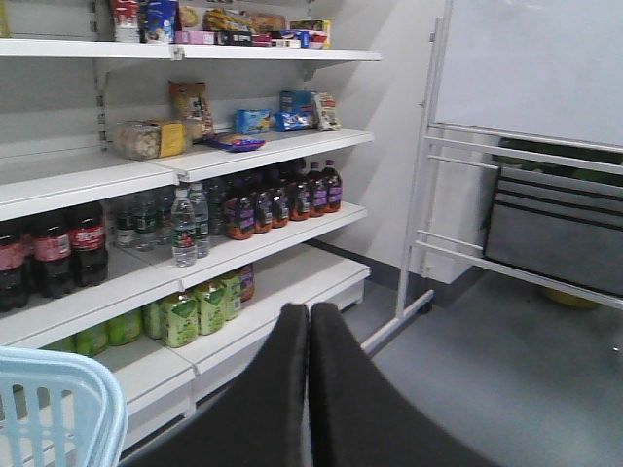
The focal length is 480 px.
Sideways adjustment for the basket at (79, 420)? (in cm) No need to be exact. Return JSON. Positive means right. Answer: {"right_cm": -16}
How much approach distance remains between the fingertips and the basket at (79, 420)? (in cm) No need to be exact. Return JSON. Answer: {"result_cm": 17}
